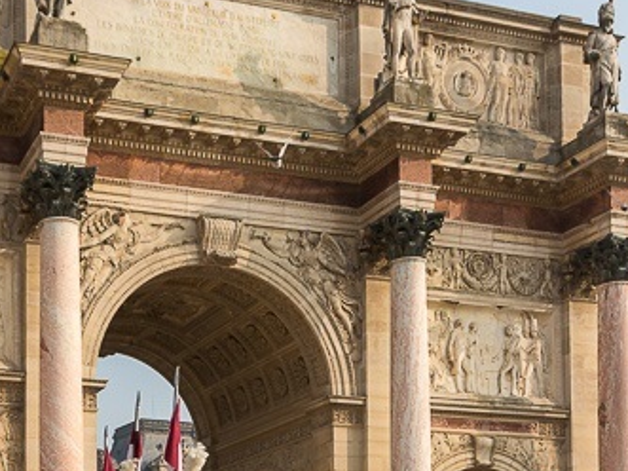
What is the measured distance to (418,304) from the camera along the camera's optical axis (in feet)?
95.7

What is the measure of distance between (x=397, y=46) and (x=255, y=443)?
8.71 metres

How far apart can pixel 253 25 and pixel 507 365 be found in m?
8.07

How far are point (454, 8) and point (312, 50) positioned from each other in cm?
310

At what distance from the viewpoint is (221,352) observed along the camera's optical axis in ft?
109

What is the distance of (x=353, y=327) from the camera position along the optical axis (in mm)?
30026

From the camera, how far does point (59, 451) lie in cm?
2625

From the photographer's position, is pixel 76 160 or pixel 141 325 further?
pixel 141 325

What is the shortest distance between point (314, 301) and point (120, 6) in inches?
248

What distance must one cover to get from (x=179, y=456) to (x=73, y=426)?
487cm

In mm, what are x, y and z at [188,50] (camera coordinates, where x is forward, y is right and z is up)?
(29743, -2265, 3336)

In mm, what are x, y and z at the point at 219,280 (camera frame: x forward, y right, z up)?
(30135, -1760, -832)

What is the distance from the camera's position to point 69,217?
26.8 m

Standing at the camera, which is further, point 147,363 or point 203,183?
point 147,363

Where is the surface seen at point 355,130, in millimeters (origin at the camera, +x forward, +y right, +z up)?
(29706, 763, 1908)

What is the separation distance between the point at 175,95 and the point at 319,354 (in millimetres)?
5365

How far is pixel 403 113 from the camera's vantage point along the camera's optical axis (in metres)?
28.8

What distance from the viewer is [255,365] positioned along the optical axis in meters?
32.3

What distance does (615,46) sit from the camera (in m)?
31.9

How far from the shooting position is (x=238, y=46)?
3022 centimetres
